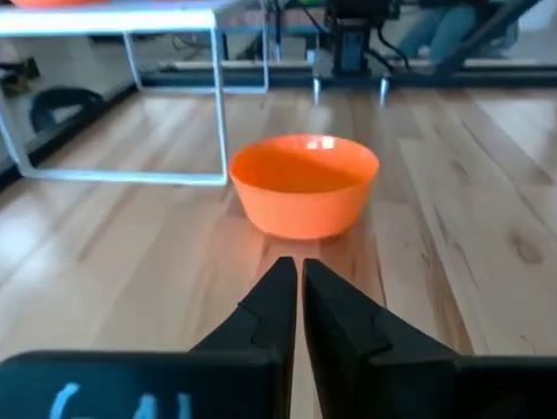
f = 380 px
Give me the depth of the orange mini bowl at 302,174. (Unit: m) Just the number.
0.329
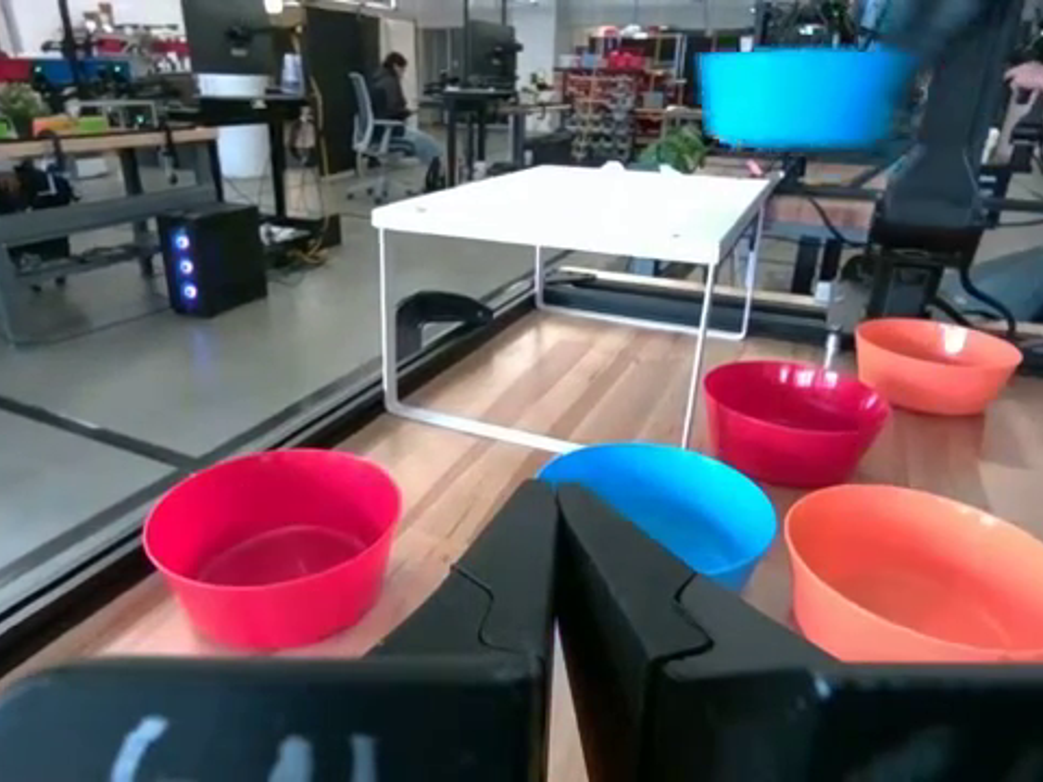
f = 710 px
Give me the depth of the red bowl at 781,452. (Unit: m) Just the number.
0.431
